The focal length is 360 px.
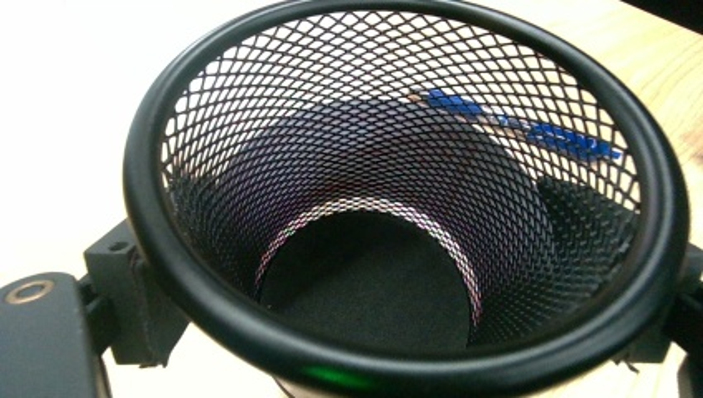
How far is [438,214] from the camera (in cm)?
15.6

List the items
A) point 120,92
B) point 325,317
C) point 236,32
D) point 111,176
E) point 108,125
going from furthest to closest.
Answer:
1. point 120,92
2. point 108,125
3. point 111,176
4. point 325,317
5. point 236,32

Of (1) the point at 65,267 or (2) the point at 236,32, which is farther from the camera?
(1) the point at 65,267

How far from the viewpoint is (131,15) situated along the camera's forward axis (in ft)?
1.089

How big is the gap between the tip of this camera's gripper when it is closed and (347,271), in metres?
0.050

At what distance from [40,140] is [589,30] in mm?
457

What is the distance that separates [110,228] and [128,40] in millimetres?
196

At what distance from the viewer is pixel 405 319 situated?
0.138 metres

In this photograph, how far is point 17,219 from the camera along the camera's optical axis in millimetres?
200

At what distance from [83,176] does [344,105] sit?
185 millimetres

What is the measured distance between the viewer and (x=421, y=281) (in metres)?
0.149

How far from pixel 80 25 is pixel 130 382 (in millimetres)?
322

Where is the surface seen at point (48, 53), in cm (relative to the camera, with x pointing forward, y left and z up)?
(29.3, 24.9, 12.0)

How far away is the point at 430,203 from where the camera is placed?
156 millimetres

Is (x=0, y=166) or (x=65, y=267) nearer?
(x=65, y=267)

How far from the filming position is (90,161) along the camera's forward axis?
8.93 inches

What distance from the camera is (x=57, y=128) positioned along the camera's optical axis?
0.243 m

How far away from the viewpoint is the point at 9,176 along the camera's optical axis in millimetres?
218

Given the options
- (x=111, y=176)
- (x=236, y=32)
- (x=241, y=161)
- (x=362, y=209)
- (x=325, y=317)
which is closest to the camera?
(x=236, y=32)

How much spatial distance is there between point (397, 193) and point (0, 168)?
245 mm

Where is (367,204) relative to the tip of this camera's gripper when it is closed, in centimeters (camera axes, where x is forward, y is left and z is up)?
(5.4, 0.3, -0.1)

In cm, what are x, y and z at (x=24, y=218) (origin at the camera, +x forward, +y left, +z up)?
(20.1, 18.4, -1.1)

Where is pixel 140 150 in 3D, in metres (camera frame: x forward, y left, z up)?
(0.067, 0.040, 0.009)

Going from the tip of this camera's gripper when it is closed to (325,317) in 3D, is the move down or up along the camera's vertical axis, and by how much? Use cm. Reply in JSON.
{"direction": "down", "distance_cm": 4.3}

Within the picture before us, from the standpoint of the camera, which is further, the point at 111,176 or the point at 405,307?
the point at 111,176

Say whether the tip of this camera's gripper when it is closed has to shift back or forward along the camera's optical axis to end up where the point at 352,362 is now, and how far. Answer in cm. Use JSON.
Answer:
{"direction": "back", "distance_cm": 6.6}

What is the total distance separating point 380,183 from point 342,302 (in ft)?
0.175
